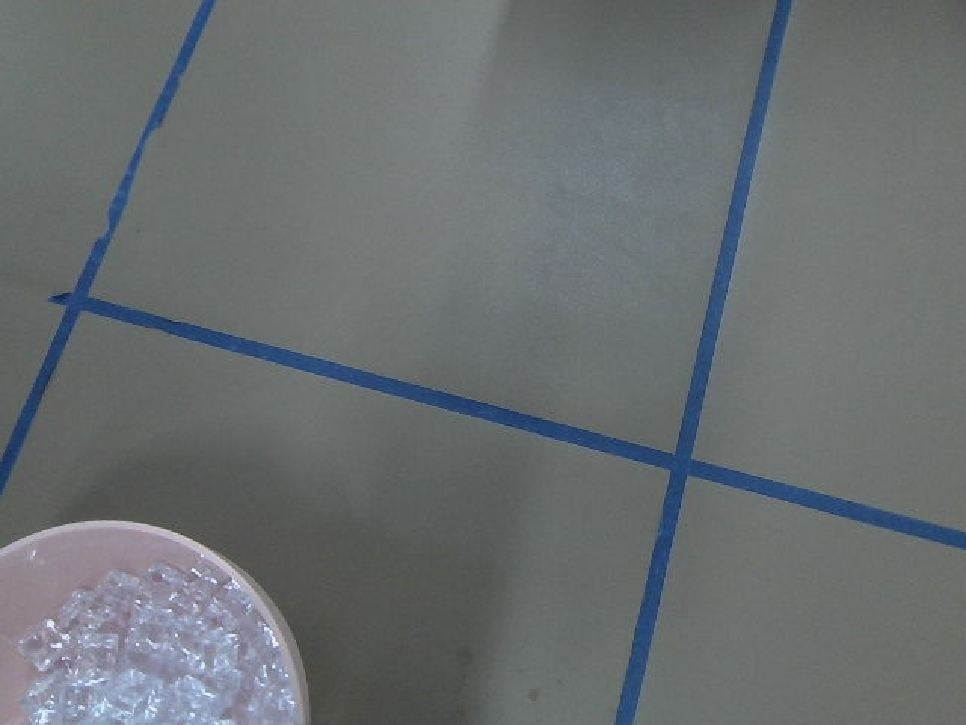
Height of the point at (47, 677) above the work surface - 3.7 cm
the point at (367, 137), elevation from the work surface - 0.0 cm
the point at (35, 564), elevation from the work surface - 7.1 cm
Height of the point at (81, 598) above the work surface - 3.5 cm
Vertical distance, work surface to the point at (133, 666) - 3.9 cm
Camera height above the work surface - 43.0 cm
